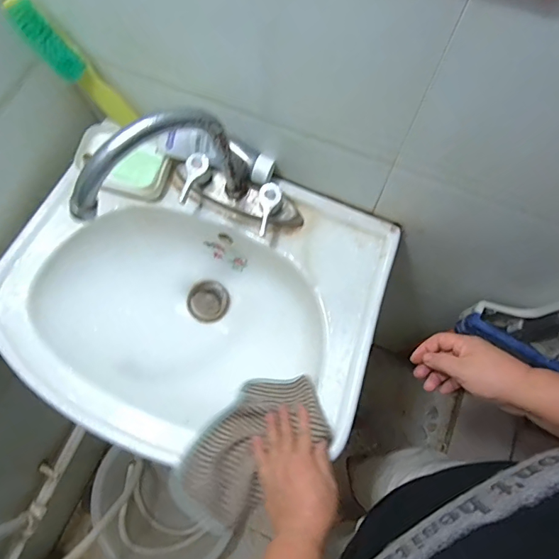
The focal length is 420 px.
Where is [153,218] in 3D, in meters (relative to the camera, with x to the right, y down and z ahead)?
(-0.191, -0.092, 0.632)

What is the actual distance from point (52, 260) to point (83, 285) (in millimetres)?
51

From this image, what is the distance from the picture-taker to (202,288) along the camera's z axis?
0.658m

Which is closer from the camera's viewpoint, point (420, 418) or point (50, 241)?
point (50, 241)

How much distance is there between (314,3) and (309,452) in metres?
0.426

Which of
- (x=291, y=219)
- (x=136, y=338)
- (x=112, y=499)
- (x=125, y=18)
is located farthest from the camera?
(x=112, y=499)

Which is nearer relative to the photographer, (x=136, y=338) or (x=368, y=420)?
(x=136, y=338)

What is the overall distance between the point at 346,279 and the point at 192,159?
249mm

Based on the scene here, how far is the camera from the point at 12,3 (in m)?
0.421

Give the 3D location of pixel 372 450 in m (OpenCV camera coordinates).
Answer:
(0.255, 0.468, 1.142)

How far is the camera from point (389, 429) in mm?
1172

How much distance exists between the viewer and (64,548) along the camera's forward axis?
110.3 cm

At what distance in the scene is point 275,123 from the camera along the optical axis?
18.75 inches

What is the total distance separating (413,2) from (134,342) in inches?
20.33

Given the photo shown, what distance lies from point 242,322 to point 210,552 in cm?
75.9

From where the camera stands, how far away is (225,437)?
0.501 metres

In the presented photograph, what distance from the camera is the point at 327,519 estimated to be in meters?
0.410

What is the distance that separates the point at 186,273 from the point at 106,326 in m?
0.142

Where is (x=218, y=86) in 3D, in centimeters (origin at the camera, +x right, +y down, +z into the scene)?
(-6.7, -21.5, 46.3)

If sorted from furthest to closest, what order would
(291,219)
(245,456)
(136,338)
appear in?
(136,338), (291,219), (245,456)

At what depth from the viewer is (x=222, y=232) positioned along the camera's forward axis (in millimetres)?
587

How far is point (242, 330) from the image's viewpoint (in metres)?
0.647
